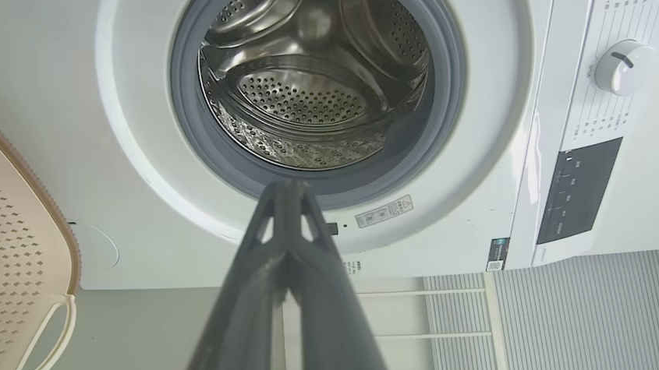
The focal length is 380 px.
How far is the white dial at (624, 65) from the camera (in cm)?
38.7
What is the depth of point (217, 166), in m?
0.525
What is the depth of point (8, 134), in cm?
50.0
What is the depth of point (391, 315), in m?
1.872
